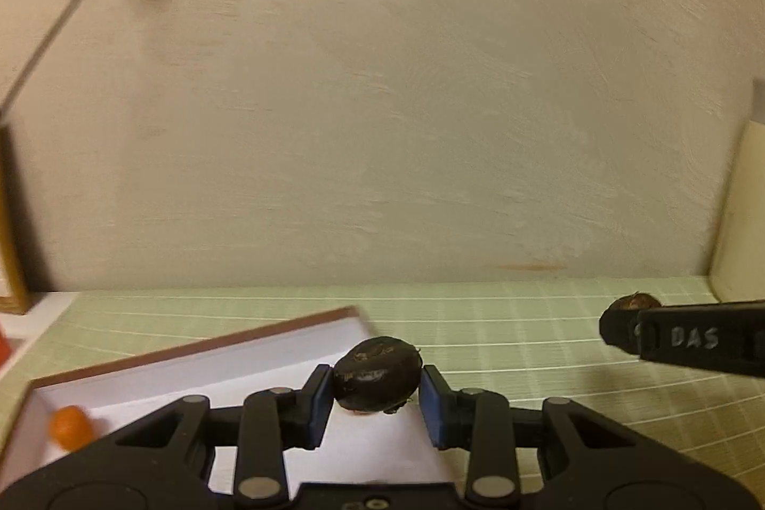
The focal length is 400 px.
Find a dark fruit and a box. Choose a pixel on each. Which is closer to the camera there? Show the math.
Dark fruit: at (377, 376), depth ≈ 14.1 cm
Box: at (362, 448), depth ≈ 25.1 cm
Compare the depths: 14.1 < 25.1
Closer: dark fruit
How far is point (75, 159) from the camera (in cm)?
41.7
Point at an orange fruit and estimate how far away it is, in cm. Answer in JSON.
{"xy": [72, 431], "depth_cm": 22.7}
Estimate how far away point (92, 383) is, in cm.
27.4
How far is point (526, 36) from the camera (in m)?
0.320
